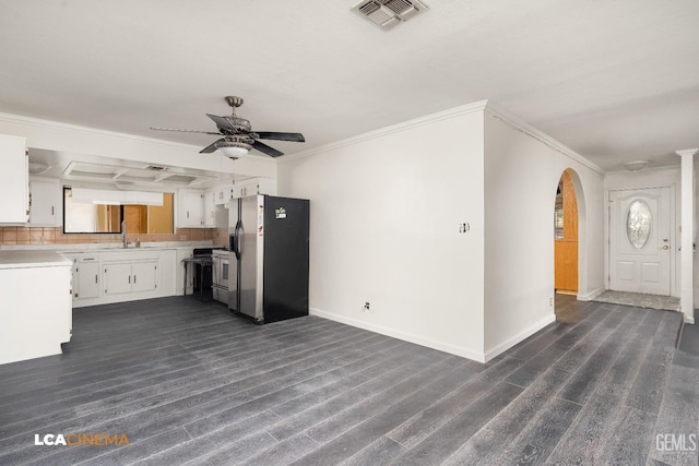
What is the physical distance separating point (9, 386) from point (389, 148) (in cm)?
415

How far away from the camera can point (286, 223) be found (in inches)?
198

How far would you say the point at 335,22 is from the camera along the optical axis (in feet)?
6.87

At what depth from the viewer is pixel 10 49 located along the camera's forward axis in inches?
93.9

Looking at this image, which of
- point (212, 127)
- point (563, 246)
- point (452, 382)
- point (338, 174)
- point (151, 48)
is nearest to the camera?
point (151, 48)

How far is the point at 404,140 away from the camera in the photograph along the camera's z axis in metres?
4.05

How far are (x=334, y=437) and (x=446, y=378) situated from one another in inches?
49.2

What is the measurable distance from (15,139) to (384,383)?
4.22 m

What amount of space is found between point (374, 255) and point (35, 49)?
3.54 m

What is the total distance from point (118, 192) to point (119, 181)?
1.01 ft

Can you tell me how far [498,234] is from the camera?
3.62 metres

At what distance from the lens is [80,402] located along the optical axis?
8.36ft

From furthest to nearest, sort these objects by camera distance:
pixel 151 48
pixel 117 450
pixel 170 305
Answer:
1. pixel 170 305
2. pixel 151 48
3. pixel 117 450

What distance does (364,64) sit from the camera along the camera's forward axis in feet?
8.64

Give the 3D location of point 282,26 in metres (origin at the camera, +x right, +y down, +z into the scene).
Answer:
(-0.41, -1.27, 2.15)

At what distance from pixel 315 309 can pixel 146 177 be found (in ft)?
12.6

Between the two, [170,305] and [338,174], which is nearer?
[338,174]

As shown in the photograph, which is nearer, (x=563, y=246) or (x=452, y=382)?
(x=452, y=382)

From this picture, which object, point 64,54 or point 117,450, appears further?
point 64,54

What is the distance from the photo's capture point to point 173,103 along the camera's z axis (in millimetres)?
3381

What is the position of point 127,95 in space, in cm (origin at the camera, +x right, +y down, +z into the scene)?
(-202, -125, 319)

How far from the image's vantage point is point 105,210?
658 cm

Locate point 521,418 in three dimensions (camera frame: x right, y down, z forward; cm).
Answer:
(115, 125, 236)
